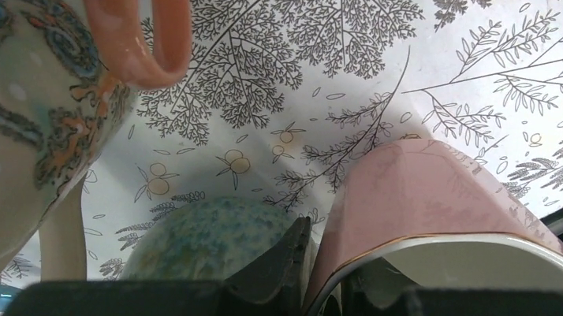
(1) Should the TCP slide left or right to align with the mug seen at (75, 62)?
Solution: left
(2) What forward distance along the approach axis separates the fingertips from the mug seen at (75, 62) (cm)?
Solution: ~1.6cm
